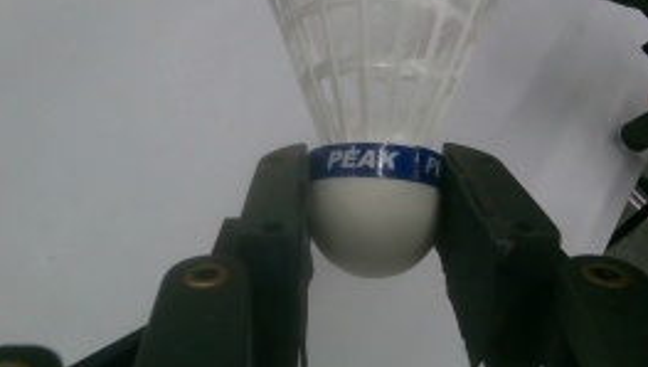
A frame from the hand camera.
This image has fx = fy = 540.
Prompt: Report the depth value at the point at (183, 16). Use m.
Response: 0.311

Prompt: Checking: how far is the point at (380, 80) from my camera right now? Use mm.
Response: 93

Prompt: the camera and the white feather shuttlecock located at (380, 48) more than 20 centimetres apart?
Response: No.

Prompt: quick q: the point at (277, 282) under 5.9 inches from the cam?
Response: Yes.

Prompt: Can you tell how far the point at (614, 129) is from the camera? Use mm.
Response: 428

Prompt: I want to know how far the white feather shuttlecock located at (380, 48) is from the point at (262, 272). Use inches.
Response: 1.7

